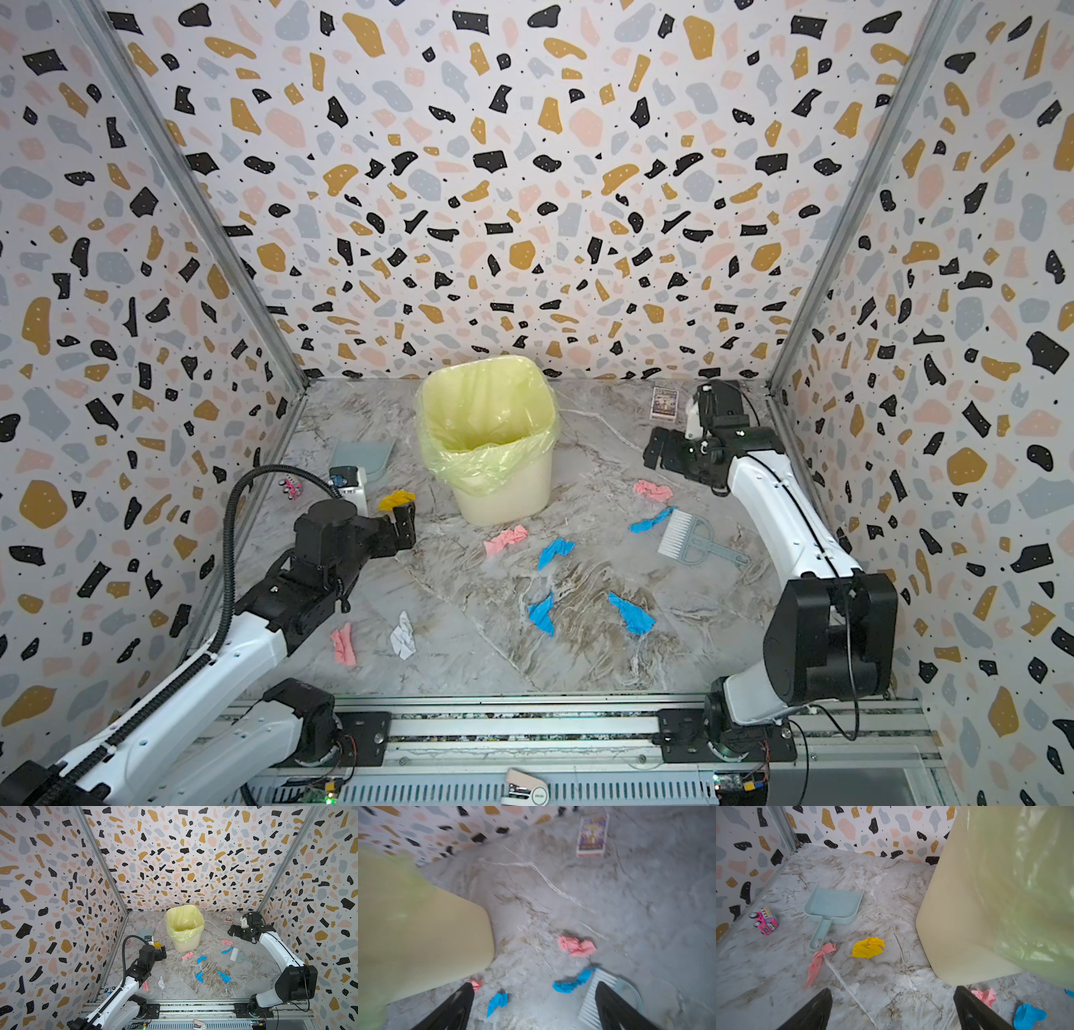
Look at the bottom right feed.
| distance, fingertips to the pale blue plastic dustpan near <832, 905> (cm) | 29.6 |
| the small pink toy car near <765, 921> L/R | left |
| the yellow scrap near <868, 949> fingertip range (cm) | 18.0 |
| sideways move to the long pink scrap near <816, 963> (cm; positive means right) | -14.1 |
